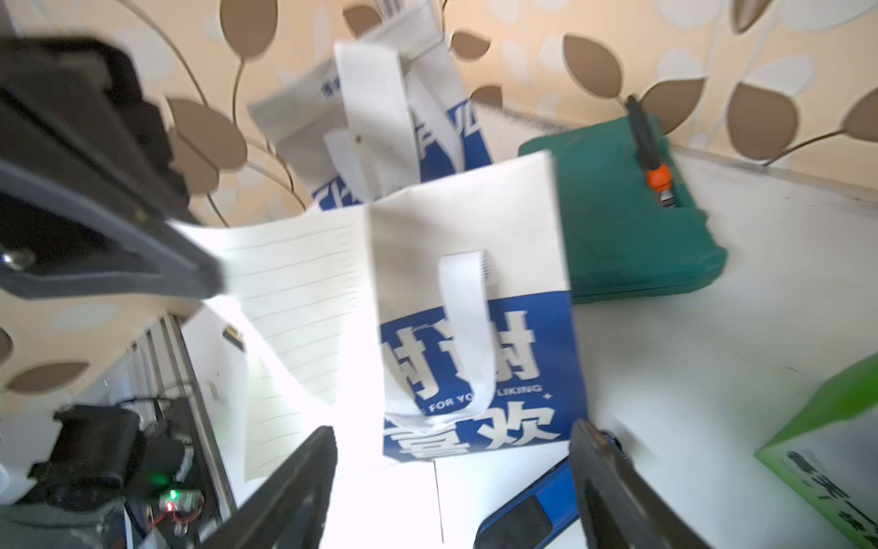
Question: The thin white lined paper receipt located at (295, 284): how do the jaws need to move on all three axes to get there? Report lengths in inches.
Answer: left: 2.5; up: 1.0; forward: 1.9

